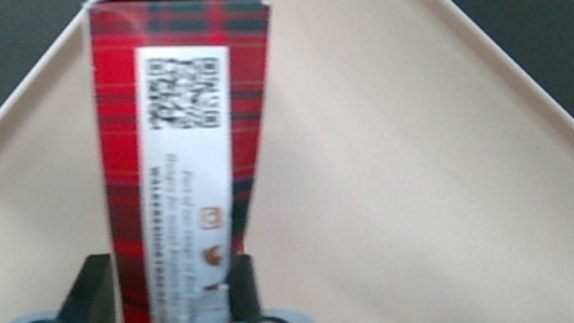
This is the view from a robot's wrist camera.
**Question:** Determine whether the red cookie box at (172, 192) is within 3 centimetres of the end-effector fingertips.
[1] Yes
[2] No
**Answer:** [2] No

